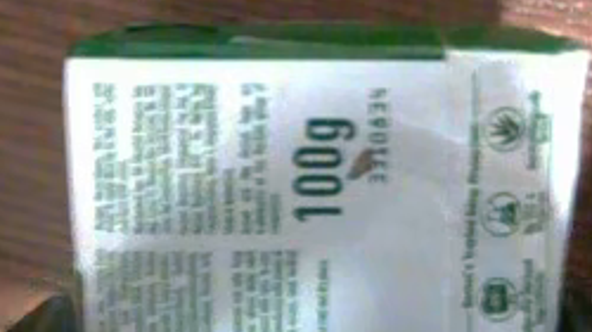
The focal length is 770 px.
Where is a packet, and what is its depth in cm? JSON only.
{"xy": [323, 167], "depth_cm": 7.8}
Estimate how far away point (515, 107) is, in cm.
7.7
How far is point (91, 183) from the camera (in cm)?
7.8
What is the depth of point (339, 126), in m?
0.077
